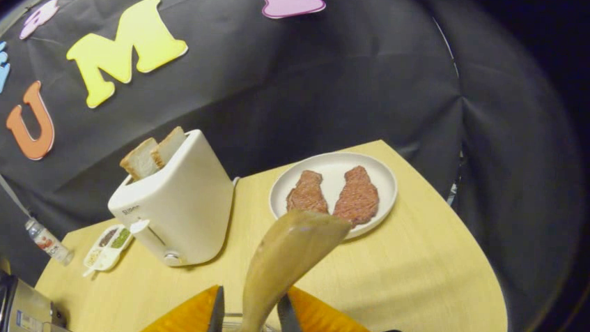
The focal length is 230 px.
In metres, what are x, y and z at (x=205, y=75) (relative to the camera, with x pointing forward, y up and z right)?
(0.482, 0.262, -0.203)

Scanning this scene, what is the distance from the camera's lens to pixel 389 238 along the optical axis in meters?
0.253

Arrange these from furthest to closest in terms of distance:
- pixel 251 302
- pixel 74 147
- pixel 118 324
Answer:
pixel 74 147 → pixel 118 324 → pixel 251 302

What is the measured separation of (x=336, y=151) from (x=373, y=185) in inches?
12.11

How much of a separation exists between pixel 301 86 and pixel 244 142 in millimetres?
223

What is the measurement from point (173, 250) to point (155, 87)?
468 millimetres

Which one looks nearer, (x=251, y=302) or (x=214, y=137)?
(x=251, y=302)

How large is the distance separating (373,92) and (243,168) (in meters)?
0.436

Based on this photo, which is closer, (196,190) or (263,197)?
(196,190)

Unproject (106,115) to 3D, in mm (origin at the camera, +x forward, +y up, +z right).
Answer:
(457, 196, -514)

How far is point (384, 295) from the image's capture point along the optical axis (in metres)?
0.186

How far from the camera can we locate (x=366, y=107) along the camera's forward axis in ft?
1.913

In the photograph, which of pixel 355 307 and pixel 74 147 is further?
pixel 74 147

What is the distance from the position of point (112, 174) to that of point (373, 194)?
0.701 meters

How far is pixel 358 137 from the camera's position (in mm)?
619

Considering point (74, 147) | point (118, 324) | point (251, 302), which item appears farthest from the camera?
point (74, 147)

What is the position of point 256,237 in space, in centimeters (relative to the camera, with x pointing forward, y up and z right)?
(31.1, -11.9, -5.4)

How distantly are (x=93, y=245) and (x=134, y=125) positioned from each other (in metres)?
0.394

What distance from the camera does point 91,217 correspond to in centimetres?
55.6

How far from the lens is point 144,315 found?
0.199 metres

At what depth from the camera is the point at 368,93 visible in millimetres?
567

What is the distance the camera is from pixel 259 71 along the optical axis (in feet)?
1.645

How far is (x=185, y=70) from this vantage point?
1.533 feet
